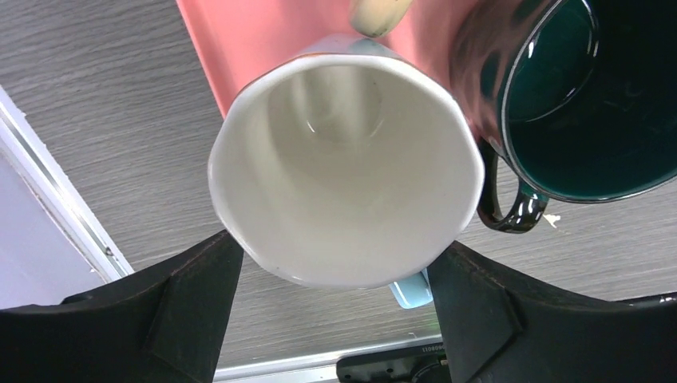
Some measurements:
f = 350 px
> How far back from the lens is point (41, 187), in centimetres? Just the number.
24.2
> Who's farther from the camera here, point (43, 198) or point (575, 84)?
point (43, 198)
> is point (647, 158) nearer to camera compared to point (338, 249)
Nope.
